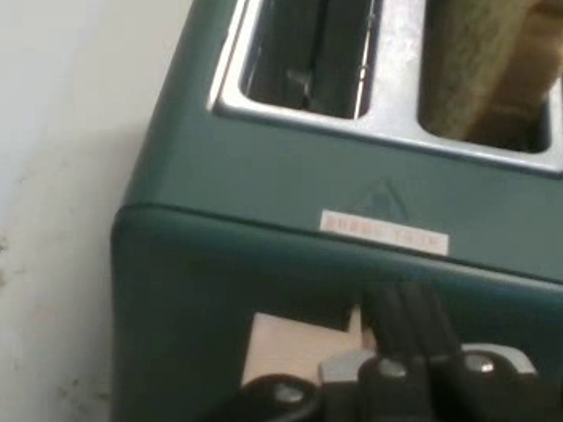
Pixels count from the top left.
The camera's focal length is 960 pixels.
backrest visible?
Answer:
no
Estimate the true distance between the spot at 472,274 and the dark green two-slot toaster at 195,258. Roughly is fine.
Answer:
6 centimetres
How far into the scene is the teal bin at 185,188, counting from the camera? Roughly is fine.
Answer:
The camera can't see the teal bin from here.
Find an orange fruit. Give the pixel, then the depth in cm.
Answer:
I don't see an orange fruit.
